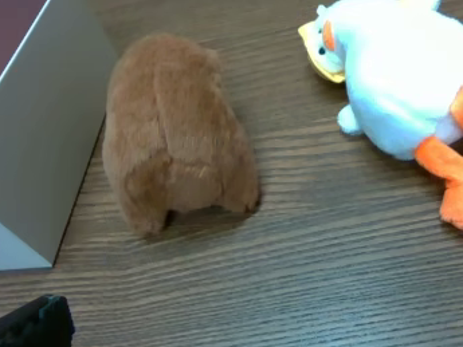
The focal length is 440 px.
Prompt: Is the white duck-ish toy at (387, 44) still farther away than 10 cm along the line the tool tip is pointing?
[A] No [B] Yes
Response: [B] Yes

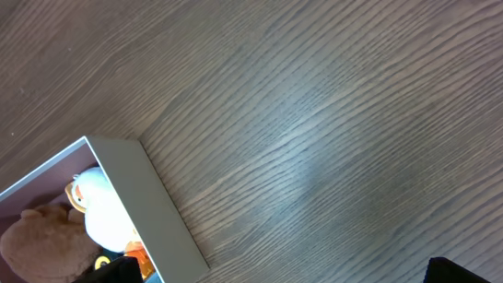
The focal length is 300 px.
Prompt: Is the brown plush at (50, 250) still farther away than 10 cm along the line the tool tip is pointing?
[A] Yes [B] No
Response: [A] Yes

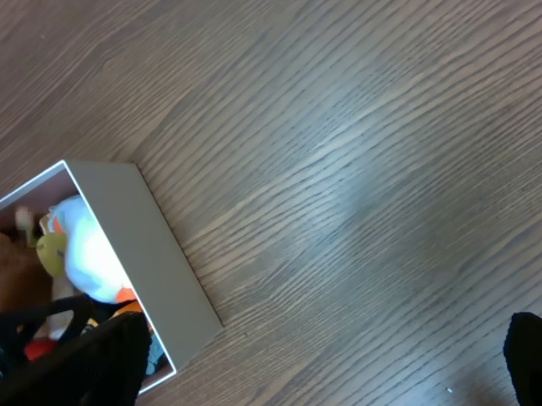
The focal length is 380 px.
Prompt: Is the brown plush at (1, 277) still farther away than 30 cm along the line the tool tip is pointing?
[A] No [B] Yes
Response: [A] No

